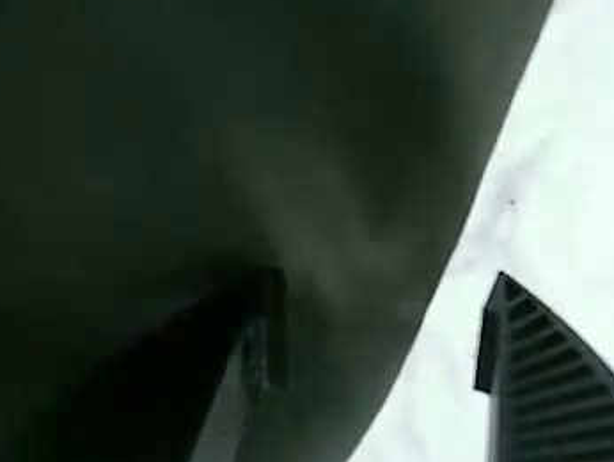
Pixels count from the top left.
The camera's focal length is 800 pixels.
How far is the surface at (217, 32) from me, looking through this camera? about 12.2 cm
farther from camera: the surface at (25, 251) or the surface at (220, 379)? the surface at (25, 251)
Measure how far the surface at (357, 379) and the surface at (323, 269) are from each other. about 3.0 cm
